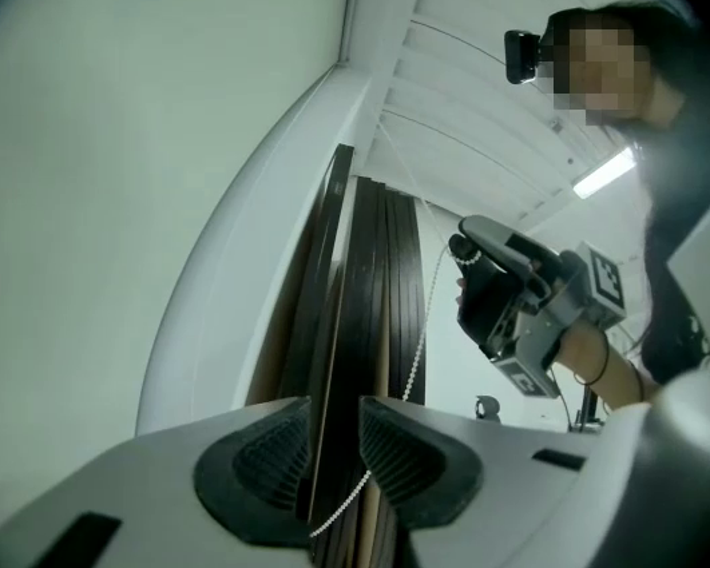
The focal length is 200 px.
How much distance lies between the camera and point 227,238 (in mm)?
441

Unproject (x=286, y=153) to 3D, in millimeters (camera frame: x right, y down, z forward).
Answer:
(-208, -423, 562)

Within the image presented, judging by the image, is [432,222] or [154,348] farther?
[432,222]

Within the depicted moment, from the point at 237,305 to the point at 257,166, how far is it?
427 mm

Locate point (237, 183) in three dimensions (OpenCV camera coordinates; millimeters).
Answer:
(-331, -295, 493)

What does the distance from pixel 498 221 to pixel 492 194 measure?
0.444 meters

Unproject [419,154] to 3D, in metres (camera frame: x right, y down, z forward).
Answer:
(0.657, -1.298, 1.818)

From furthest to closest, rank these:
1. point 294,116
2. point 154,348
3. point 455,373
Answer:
point 455,373
point 294,116
point 154,348

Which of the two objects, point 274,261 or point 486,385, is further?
point 486,385

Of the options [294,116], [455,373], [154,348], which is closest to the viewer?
[154,348]

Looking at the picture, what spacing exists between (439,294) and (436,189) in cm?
120.0

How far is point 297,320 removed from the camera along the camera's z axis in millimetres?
486

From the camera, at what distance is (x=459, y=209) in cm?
228.6

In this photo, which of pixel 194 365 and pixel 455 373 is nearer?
pixel 194 365

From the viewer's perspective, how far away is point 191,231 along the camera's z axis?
15.53 inches

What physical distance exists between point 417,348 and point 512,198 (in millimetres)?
2307

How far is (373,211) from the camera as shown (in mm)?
780

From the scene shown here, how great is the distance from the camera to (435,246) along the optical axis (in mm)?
2126

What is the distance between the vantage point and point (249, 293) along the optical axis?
0.418m

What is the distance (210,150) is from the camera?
13.76 inches

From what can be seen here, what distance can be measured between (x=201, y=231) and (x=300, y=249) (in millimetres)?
270

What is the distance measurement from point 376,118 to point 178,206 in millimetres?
1785

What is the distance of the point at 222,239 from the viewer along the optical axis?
0.437 m
